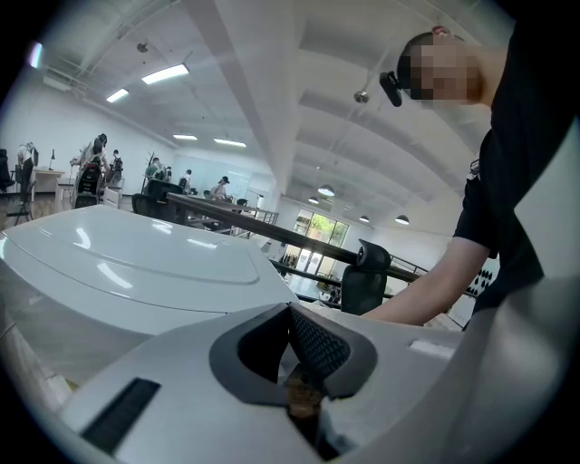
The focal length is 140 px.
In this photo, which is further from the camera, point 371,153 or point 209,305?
point 371,153

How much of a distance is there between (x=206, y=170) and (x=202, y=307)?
637.5 cm

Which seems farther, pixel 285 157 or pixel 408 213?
pixel 408 213

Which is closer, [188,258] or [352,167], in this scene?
[188,258]

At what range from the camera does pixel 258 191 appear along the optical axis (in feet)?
16.656

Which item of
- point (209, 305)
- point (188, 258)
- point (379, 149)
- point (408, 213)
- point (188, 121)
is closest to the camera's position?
point (209, 305)

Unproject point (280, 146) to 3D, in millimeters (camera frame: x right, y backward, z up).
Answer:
(-212, -2892, 2015)

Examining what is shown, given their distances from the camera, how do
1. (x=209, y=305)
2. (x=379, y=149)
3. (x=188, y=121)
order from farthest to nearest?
(x=188, y=121)
(x=379, y=149)
(x=209, y=305)

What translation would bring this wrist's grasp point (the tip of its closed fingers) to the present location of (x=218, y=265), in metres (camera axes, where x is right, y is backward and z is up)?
(-0.116, -0.083, 0.002)

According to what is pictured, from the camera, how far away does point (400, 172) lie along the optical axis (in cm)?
337.8

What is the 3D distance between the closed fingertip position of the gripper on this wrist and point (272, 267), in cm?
15.2

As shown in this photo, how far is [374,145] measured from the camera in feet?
9.585

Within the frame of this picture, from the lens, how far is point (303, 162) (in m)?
4.938

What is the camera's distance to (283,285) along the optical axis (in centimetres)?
20.3

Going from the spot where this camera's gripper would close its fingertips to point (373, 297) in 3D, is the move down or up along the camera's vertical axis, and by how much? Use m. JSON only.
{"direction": "down", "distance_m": 0.321}

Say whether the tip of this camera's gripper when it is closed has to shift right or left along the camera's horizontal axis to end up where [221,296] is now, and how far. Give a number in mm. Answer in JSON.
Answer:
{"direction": "left", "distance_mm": 82}

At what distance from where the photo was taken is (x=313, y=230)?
583.6cm

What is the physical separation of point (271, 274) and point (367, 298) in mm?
685

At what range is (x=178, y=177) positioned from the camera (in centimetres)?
469.2

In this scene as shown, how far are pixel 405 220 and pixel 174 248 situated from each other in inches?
221.68

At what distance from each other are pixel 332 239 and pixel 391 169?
3552 mm

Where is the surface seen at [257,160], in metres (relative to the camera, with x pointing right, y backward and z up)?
(-1.205, -4.788, 2.721)

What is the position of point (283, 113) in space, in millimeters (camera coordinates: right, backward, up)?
(-117, -2056, 2188)

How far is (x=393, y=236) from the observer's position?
205.54 inches

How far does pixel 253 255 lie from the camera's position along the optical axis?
28.8 cm

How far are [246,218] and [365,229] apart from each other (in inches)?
249.15

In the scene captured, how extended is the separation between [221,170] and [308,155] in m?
3.434
